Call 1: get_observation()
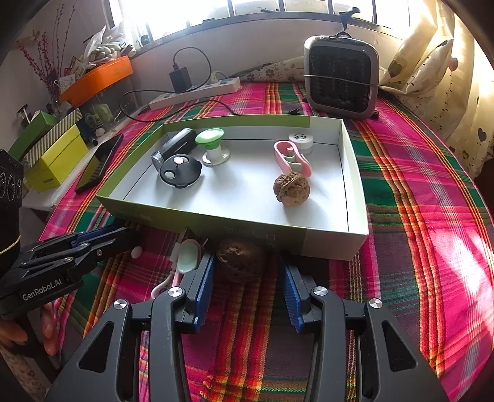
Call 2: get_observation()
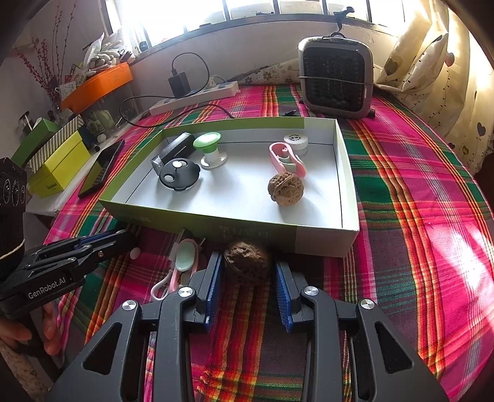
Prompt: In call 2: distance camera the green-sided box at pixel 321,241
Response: About 110 millimeters from the camera.

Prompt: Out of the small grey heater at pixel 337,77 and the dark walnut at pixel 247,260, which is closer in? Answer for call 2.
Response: That's the dark walnut.

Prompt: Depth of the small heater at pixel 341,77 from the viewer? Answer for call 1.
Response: Estimated at 202 millimeters.

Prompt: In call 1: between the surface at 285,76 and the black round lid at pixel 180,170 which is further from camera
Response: Farther: the surface at 285,76

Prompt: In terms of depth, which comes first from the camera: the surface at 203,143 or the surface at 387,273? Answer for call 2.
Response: The surface at 387,273 is closer.

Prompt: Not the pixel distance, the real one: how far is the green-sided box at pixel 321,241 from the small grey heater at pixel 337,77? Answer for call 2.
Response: Close to 247 millimeters.

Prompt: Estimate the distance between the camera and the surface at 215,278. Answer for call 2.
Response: Close to 92 millimeters.

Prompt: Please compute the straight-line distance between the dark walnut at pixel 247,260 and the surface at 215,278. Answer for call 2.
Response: Around 22 millimeters.

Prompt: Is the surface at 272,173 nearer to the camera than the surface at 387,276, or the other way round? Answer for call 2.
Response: The surface at 387,276 is closer to the camera.

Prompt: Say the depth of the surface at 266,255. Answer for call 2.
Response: Roughly 112 millimeters from the viewpoint.

